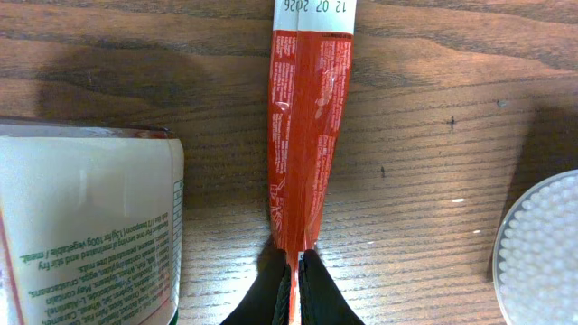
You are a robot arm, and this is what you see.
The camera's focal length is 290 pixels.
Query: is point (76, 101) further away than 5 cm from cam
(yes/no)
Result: Yes.
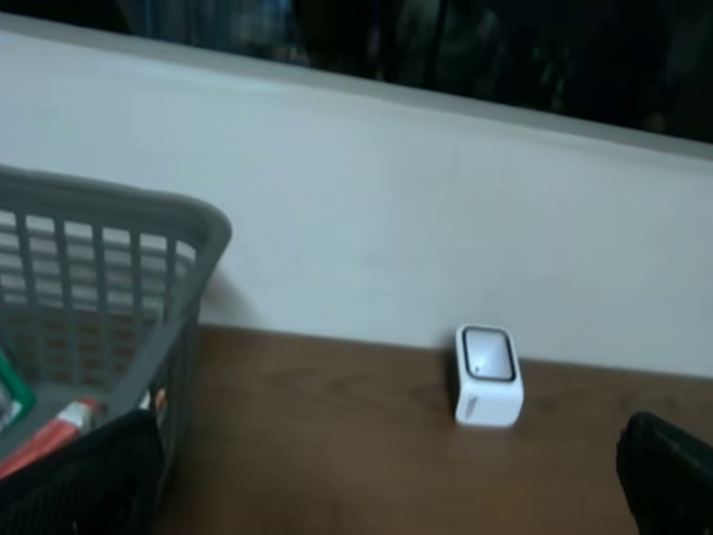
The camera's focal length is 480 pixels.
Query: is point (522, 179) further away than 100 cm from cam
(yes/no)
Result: No.
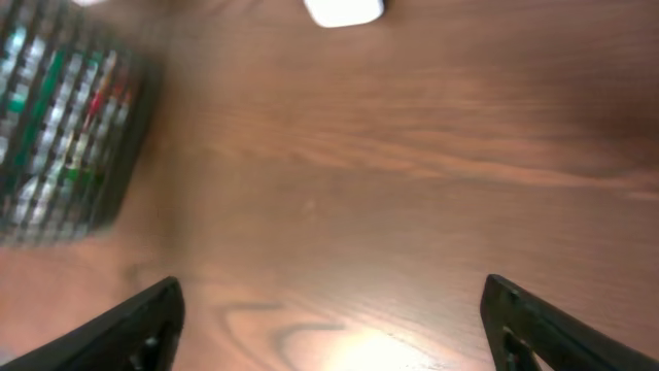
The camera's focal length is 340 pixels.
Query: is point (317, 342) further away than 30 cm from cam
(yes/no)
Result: Yes.
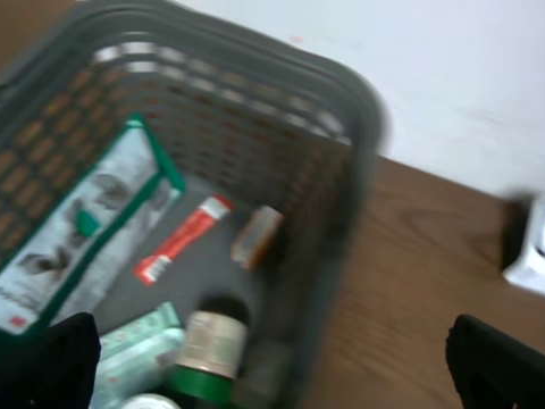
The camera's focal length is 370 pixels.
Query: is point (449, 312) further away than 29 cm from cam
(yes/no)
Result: Yes.
